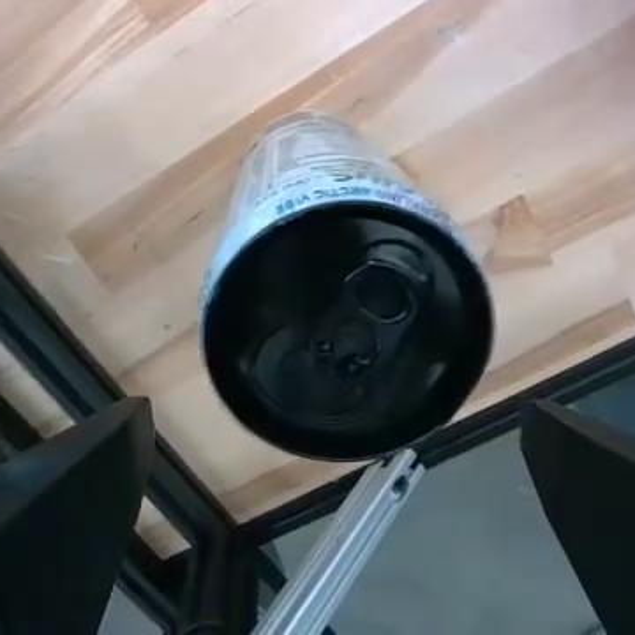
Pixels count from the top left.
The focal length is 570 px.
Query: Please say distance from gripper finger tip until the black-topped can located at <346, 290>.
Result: 1.0in
